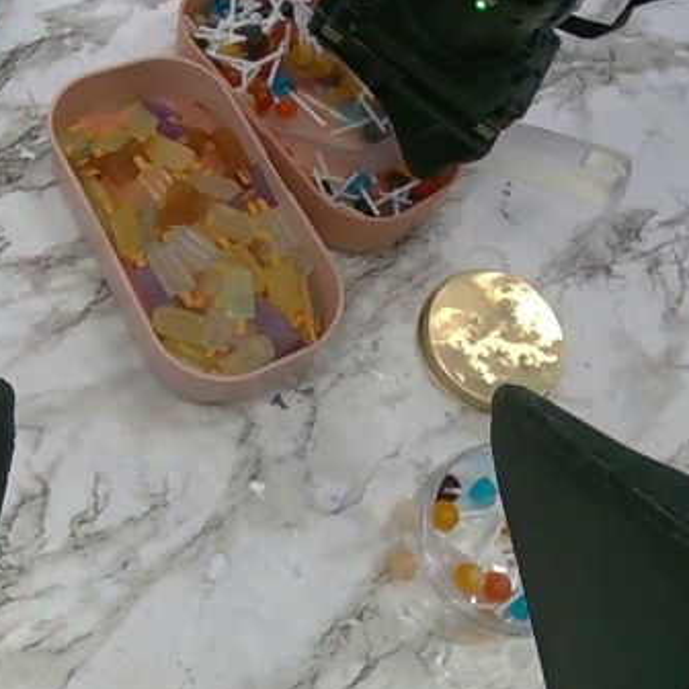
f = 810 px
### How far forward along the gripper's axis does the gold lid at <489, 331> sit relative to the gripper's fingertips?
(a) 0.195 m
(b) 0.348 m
a

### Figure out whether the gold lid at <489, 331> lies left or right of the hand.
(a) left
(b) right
b

